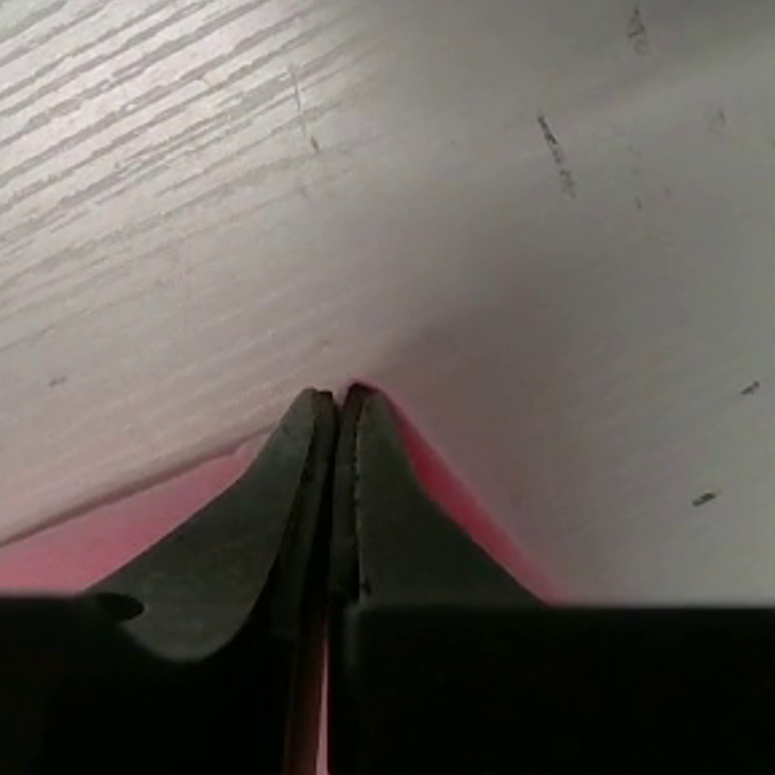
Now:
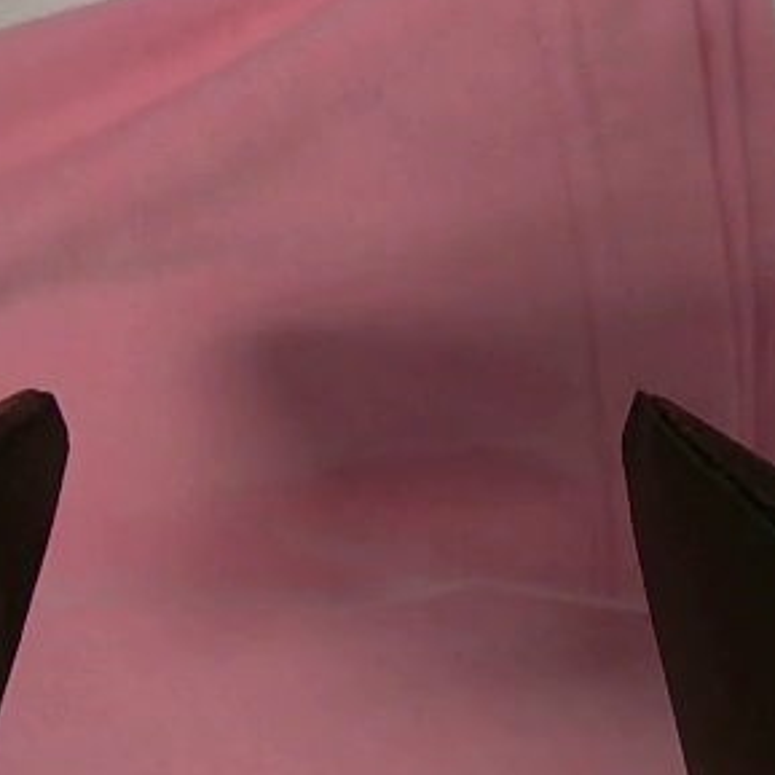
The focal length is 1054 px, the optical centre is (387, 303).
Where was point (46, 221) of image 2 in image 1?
out of view
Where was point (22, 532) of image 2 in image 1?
on the gripper
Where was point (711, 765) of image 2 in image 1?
on the gripper
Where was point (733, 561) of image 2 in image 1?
on the gripper
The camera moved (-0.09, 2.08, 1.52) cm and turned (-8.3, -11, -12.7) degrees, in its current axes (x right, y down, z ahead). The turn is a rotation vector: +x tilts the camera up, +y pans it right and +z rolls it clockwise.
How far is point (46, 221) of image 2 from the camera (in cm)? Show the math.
Same point in image 1: out of view, so can't triangulate
Depth: about 19.7 cm
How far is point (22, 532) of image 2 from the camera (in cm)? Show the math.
Same point in image 1: it moves with the camera, so can't triangulate
Depth: about 13.3 cm
